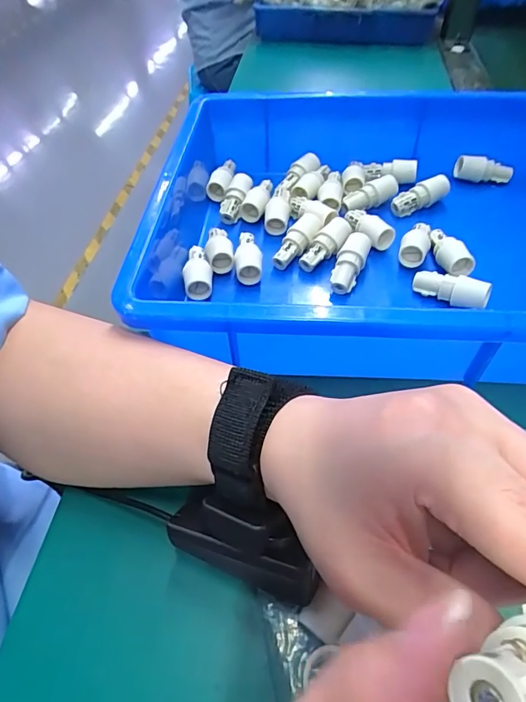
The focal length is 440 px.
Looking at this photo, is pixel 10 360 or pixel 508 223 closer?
pixel 10 360

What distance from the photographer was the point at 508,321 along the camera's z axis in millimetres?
229

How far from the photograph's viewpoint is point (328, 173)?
427 millimetres

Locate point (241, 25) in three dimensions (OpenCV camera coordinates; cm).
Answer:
(-4.7, -71.6, 97.6)

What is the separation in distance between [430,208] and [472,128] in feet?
0.29

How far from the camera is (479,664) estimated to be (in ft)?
0.27

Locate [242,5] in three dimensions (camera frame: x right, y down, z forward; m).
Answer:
(-0.041, -0.701, 0.901)

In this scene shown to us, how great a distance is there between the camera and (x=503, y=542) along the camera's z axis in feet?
0.35

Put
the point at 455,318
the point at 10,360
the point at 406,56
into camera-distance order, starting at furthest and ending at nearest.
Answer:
the point at 406,56
the point at 10,360
the point at 455,318

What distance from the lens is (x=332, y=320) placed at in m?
0.23

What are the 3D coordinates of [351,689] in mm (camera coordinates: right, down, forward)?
(17, 67, 88)

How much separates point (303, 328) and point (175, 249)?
0.535ft

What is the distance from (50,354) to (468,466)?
215 millimetres

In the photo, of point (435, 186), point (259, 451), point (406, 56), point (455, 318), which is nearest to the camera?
point (259, 451)

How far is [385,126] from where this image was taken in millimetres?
438

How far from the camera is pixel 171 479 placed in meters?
0.22

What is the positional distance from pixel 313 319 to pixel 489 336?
3.62 inches

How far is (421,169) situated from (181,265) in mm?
303

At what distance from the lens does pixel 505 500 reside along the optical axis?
10.6 cm

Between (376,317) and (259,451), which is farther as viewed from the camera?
(376,317)

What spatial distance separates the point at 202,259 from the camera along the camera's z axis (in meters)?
0.35

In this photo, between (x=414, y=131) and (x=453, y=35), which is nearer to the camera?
(x=414, y=131)

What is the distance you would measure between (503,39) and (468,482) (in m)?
0.90
